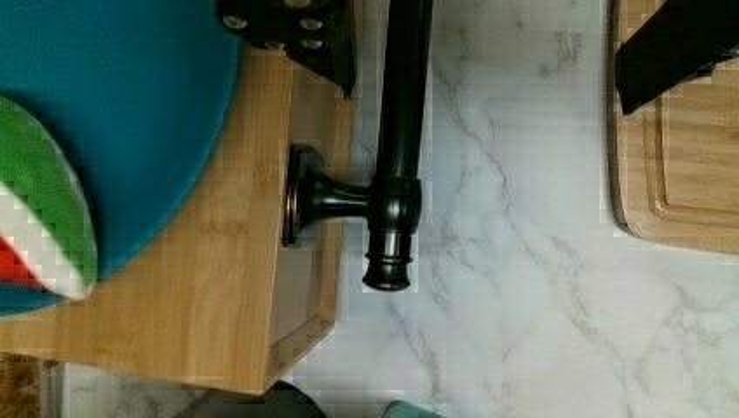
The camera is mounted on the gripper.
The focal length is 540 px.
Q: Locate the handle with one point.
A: column 396, row 175
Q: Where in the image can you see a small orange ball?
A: no small orange ball in view
